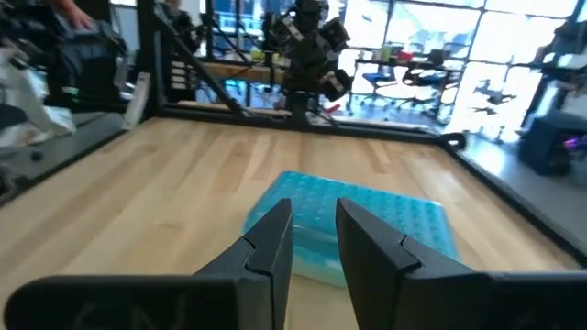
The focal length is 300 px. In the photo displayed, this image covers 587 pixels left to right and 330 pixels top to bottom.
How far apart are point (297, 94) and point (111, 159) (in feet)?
1.355

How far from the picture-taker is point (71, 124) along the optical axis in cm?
243.7

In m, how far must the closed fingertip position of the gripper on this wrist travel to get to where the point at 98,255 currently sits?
0.290

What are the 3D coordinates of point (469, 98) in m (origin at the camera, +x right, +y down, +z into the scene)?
(2.350, -0.872, 3.927)

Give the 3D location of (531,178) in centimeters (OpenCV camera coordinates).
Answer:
(226.7, 13.2, 279.3)

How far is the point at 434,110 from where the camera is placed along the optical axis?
3.941m

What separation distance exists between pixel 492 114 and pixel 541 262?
4.247 metres

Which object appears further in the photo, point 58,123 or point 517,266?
point 58,123

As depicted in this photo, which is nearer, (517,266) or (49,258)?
(49,258)

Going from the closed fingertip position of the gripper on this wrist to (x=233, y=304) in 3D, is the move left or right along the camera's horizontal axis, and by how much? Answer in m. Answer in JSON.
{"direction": "left", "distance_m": 0.017}

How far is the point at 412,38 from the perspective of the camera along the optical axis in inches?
154.61

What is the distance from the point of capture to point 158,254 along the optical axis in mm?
310

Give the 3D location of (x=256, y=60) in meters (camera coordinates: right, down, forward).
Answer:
(-0.202, -0.590, 1.704)

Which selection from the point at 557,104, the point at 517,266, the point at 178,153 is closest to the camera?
the point at 517,266

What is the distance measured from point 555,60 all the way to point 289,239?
14.955 ft

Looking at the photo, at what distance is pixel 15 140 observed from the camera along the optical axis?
2.096 meters

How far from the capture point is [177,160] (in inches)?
20.38

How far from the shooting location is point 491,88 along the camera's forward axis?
12.614 ft

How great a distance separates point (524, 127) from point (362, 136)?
3581mm

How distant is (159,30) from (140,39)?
44mm

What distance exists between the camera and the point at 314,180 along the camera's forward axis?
371 millimetres

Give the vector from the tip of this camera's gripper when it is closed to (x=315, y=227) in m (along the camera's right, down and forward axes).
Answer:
(0.012, 0.041, 0.174)

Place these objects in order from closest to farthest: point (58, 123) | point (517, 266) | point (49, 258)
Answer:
point (49, 258)
point (517, 266)
point (58, 123)

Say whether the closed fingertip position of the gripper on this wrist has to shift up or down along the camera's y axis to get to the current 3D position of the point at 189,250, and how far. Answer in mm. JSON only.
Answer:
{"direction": "down", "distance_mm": 75}

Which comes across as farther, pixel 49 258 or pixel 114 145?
pixel 114 145

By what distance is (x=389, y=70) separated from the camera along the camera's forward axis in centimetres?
379.7

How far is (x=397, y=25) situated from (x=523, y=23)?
1.482 meters
